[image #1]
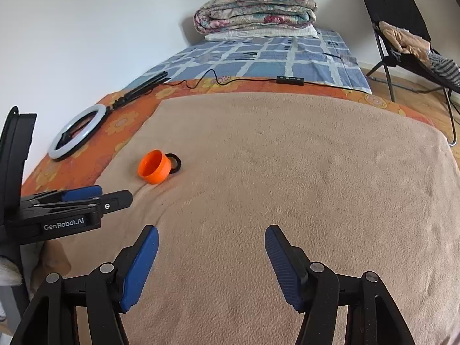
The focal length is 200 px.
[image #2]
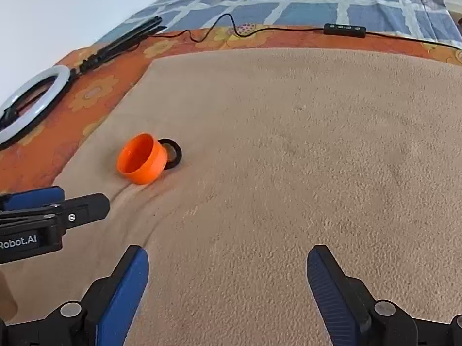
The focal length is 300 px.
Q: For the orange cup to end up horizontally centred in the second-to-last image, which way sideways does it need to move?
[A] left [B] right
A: B
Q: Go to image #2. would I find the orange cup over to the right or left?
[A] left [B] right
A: A
